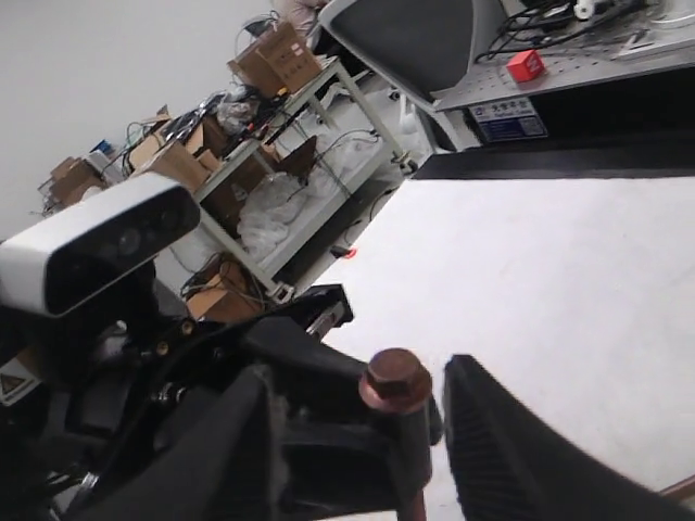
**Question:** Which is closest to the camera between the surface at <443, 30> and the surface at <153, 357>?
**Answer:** The surface at <153, 357>

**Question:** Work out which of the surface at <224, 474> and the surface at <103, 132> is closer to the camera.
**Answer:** The surface at <224, 474>

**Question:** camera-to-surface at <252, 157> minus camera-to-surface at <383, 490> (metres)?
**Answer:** 3.11 metres

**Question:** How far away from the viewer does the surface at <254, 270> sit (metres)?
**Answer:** 2.81 metres

